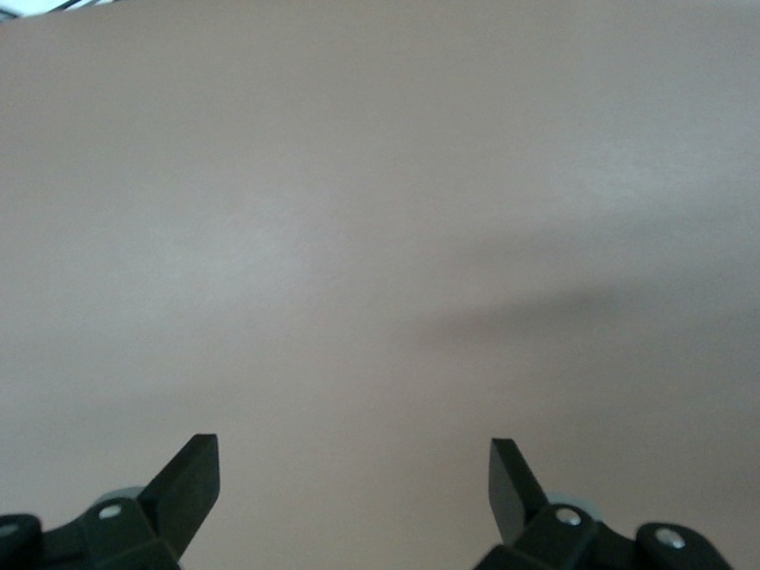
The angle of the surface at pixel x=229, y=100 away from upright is 90 deg.
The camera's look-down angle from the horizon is 86 deg.
